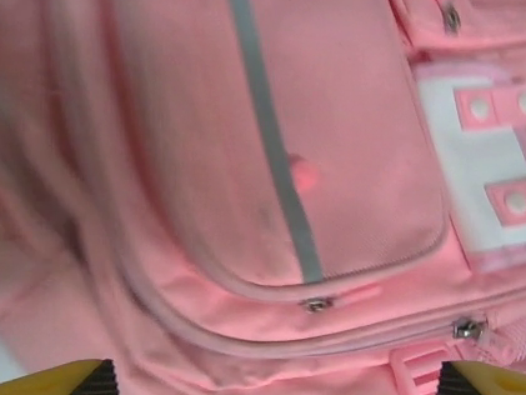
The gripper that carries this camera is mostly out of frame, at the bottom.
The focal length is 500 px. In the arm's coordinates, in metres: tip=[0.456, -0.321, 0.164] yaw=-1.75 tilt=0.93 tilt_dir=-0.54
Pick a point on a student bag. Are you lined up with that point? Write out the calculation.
Student bag: at (249, 151)
Where the gripper would land, going straight down: (151, 392)
Offset right in the image ≈ 0.031 m
Offset up in the image ≈ 0.100 m
Image right, in the arm's axes = (cos(yaw), sin(yaw)) = (cos(-1.75), sin(-1.75)) = (-0.178, -0.984)
Image up, in the arm's axes = (-sin(yaw), cos(yaw)) = (0.984, -0.178)
Move = offset right × image right + offset up × image up = 0.031 × (-0.178, -0.984) + 0.100 × (0.984, -0.178) = (0.093, -0.048) m
New position = tip + move = (0.456, -0.321) + (0.093, -0.048) = (0.549, -0.369) m
Distance to move = √(0.093² + (-0.048)²) = 0.105 m
Lined up (within 0.02 m)? 0.105 ≥ 0.02, so no
